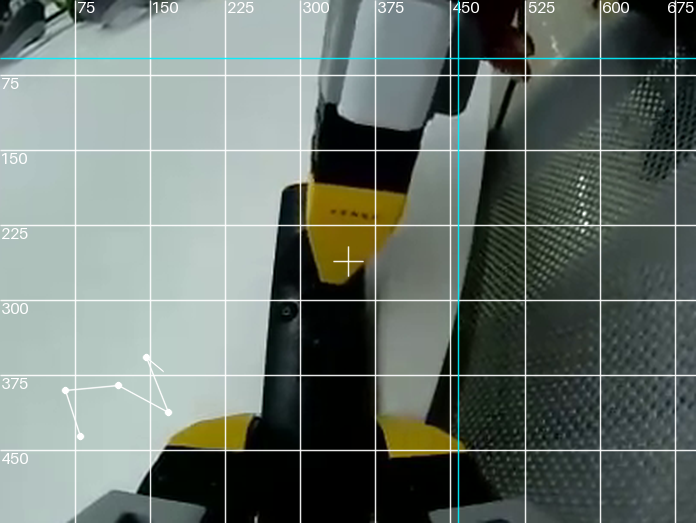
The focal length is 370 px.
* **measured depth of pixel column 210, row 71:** 0.258 meters
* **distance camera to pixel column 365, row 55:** 0.070 meters
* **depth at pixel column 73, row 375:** 0.126 meters
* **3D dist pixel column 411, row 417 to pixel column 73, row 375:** 0.150 meters
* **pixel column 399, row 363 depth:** 0.143 meters
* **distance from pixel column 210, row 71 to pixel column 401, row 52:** 0.253 meters
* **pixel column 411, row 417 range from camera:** 0.132 meters
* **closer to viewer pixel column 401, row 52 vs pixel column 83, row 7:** Pixel column 401, row 52
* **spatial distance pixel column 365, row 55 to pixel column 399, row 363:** 0.114 meters
